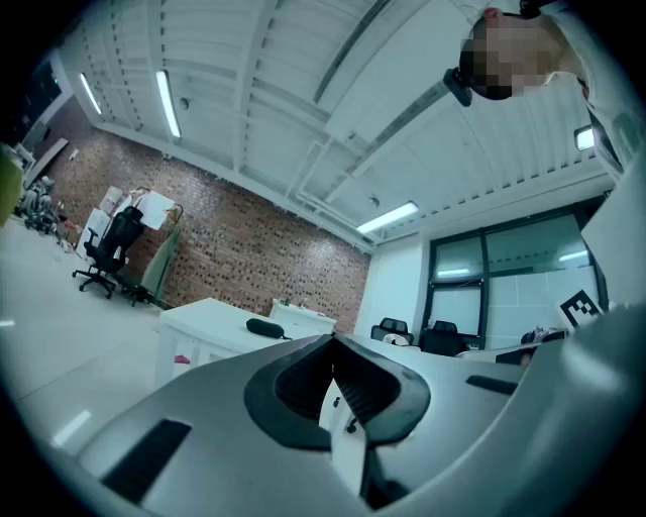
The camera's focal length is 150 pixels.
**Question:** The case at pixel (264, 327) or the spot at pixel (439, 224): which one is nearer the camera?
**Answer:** case at pixel (264, 327)

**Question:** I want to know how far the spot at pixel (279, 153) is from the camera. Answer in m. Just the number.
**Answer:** 2.13

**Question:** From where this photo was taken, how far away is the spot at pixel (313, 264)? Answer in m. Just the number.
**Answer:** 2.91

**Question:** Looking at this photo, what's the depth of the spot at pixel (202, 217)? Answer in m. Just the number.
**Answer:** 2.08

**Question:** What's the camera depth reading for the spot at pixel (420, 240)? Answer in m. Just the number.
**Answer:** 2.55

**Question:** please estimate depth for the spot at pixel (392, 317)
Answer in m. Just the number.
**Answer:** 2.41

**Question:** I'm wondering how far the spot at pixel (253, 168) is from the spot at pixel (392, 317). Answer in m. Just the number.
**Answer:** 3.74

